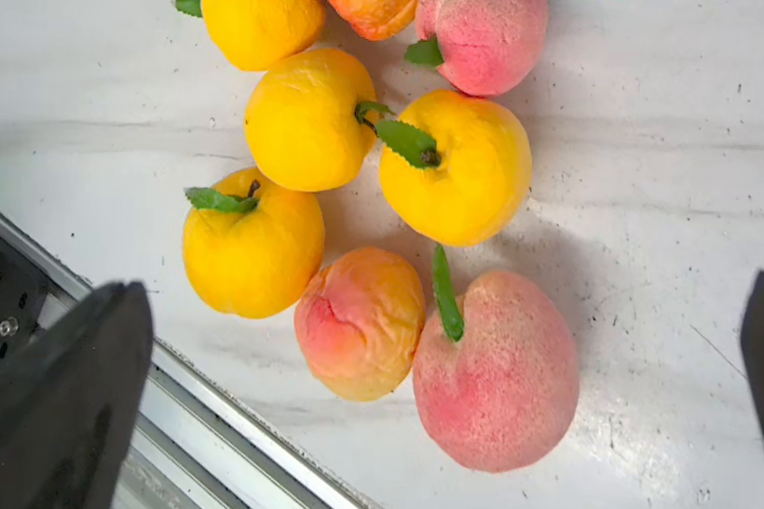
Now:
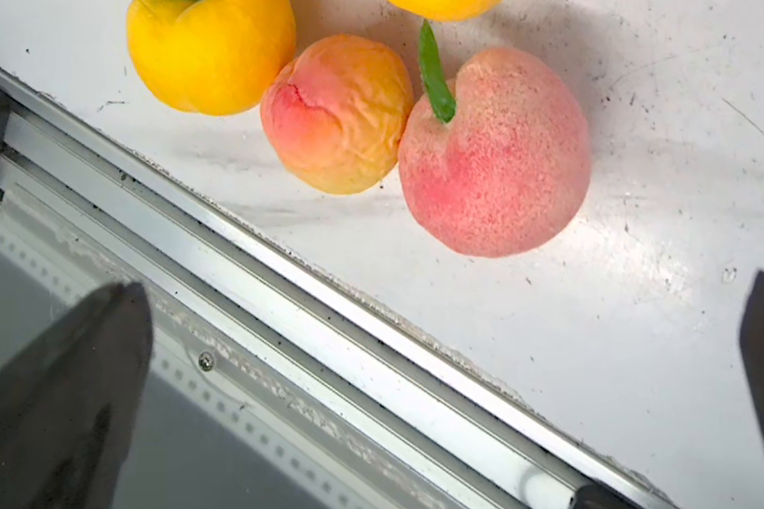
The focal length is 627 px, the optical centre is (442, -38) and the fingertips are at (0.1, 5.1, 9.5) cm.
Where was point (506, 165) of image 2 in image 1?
[507, 388]
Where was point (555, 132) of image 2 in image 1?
[548, 357]
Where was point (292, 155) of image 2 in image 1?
[320, 365]
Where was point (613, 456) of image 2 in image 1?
out of view
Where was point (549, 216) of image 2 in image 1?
[542, 435]
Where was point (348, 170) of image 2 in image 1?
[369, 381]
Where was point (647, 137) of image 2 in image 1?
[627, 357]
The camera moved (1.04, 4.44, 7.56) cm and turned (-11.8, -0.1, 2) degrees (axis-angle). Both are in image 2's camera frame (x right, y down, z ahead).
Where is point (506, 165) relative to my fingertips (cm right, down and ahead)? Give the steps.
Match in image 1: (507, 388)
Lens distortion: small, but non-square pixels can throw off triangulation
Depth by eye ≈ 23.1 cm
Right of the camera ≈ 2.4 cm
Down from the camera ≈ 7.0 cm
From the fingertips = (right, down, depth) - fingertips = (2.4, 7.0, 23.1) - (0.1, 5.1, 9.5) = (2.3, 1.9, 13.6) cm
If I closed now, would that point be between the fingertips? no
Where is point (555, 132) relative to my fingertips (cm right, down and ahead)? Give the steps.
Match in image 1: (548, 357)
Lens distortion: small, but non-square pixels can throw off triangulation
Depth by eye ≈ 23.9 cm
Right of the camera ≈ 4.3 cm
Down from the camera ≈ 6.0 cm
From the fingertips = (right, down, depth) - fingertips = (4.3, 6.0, 23.9) - (0.1, 5.1, 9.5) = (4.2, 0.9, 14.4) cm
If I closed now, would that point be between the fingertips? no
